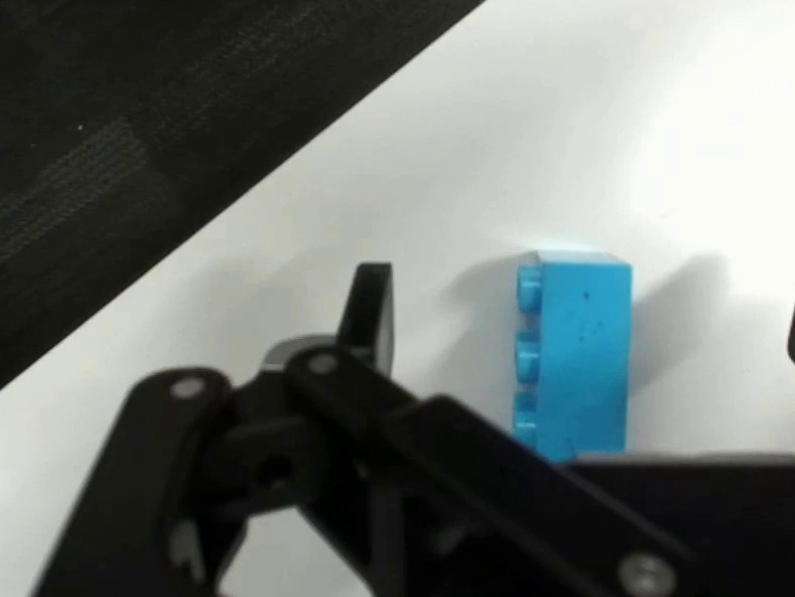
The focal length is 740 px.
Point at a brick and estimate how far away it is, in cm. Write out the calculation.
Position in the image: (583, 359)
Endpoints: (515, 355), (629, 359)
Apparent size = √((629 - 515)² + (359 - 355)²) = 114 px
True size ≈ 2.5 cm
Depth = focal length × true size / apparent size = 740 × 2.5 / 114 = 16.2 cm
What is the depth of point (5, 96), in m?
1.048
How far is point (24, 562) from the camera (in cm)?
20.7
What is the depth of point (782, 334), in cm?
19.0
